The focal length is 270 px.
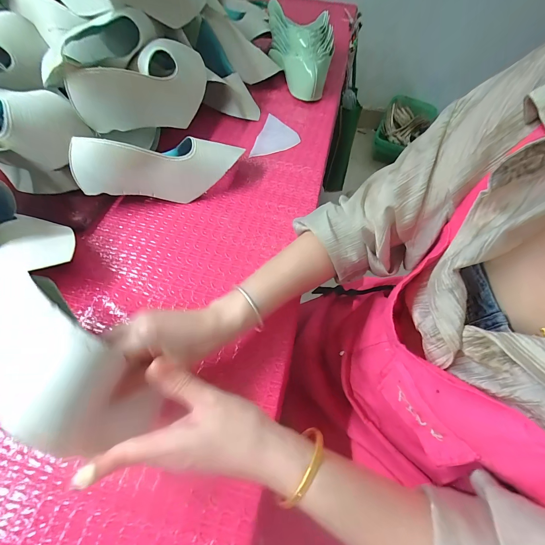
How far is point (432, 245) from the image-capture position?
0.282 m

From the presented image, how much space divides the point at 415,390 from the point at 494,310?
0.113 metres

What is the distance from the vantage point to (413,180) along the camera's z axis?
0.245 metres

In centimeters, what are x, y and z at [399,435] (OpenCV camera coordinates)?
(16.4, 21.1, 35.3)

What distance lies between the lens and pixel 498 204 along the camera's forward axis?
18.3 cm

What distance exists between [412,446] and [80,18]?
824 millimetres

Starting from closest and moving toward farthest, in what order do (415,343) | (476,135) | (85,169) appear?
(476,135) < (415,343) < (85,169)

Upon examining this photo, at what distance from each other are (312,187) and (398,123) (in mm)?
1537

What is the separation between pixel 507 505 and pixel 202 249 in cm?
39.9

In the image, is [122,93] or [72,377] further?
[122,93]

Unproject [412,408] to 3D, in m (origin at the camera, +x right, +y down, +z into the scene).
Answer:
(0.144, 0.140, 0.282)

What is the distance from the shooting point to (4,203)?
0.342m

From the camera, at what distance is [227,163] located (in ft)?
1.501

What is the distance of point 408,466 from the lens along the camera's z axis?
13.30 inches

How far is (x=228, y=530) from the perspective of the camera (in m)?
0.246

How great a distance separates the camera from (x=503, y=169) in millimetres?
158

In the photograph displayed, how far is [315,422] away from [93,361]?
388 millimetres

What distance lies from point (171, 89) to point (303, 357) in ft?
1.701

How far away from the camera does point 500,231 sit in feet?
0.547

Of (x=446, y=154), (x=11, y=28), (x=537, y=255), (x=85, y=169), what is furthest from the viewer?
(x=11, y=28)

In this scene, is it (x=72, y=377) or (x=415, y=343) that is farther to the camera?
(x=415, y=343)

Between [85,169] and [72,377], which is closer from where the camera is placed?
[72,377]

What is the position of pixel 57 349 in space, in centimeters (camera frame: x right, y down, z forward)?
(-14.7, 5.3, 18.7)
